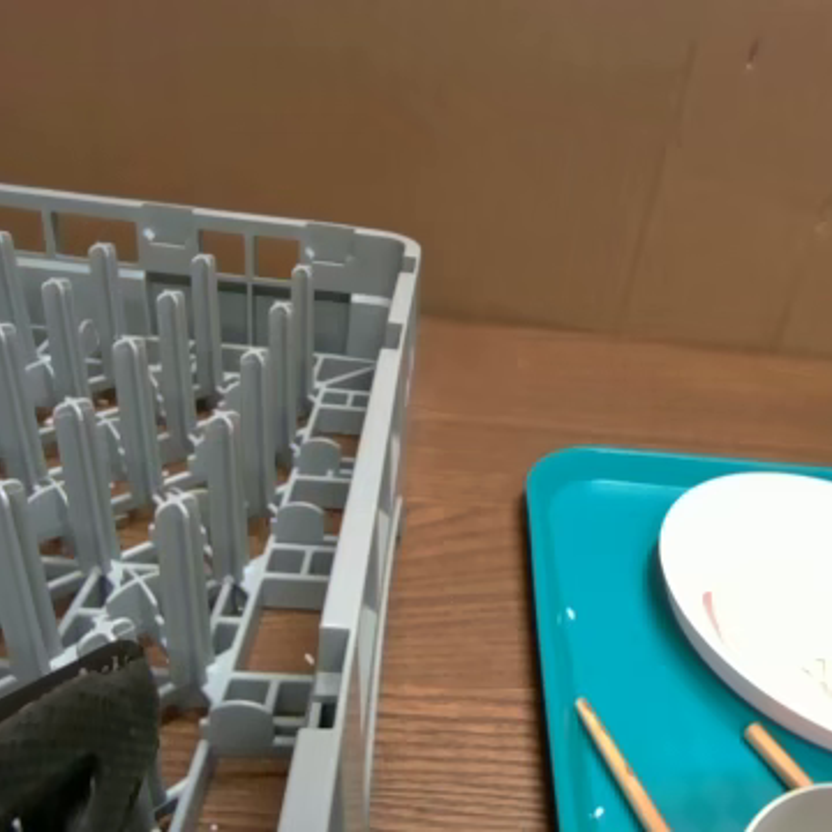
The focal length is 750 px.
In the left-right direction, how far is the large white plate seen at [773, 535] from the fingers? 13.6 cm right, approximately.
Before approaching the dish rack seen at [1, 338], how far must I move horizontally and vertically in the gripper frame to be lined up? The gripper should go 21.5 cm left and 3.4 cm down.
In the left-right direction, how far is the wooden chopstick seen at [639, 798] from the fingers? 4.2 cm right, approximately.
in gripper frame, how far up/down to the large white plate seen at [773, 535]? Go 16.2 cm down.
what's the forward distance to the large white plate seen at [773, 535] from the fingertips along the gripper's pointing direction Approximately 26.5 cm.
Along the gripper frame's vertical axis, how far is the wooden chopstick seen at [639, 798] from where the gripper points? It's 16.3 cm down.
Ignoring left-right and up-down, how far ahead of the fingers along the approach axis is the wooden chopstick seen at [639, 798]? Still 10.6 cm.
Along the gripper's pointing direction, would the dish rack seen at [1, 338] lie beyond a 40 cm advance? No
